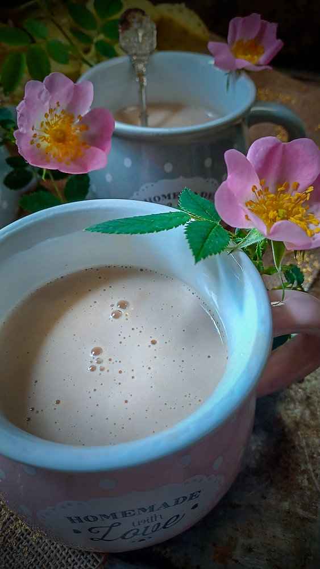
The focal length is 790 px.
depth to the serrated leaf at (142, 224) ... 31 cm.
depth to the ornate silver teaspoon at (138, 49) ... 43 cm.
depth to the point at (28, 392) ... 32 cm.
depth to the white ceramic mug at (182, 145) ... 38 cm.
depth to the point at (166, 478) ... 28 cm.
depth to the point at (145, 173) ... 39 cm.
